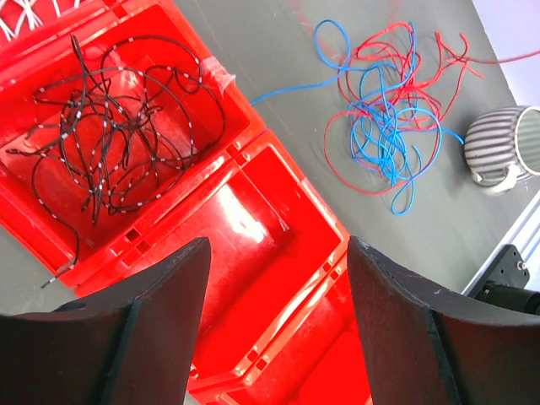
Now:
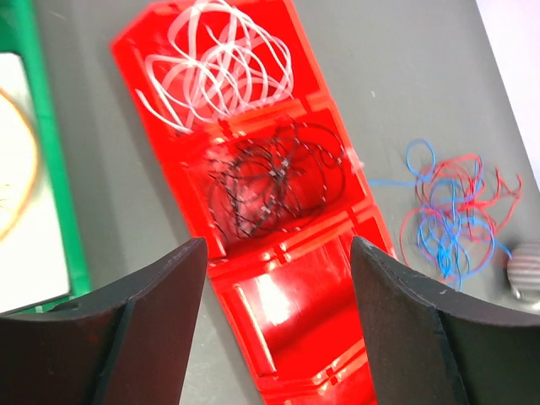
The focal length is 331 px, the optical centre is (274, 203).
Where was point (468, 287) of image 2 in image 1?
[423, 186]
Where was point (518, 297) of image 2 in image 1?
[479, 181]
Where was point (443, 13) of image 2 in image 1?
out of view
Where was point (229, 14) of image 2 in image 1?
out of view
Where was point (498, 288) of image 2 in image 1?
[457, 175]
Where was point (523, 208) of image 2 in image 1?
[474, 75]
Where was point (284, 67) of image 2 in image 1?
out of view
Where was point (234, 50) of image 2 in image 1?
out of view
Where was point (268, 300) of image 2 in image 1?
hidden
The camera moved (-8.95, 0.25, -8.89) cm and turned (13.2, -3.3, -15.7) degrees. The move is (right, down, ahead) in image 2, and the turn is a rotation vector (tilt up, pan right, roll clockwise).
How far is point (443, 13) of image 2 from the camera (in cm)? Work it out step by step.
Match in image 1: out of view, so can't triangulate
Depth ≈ 56.3 cm
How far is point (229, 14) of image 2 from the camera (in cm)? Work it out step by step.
Match in image 1: out of view, so can't triangulate
Depth ≈ 32.0 cm
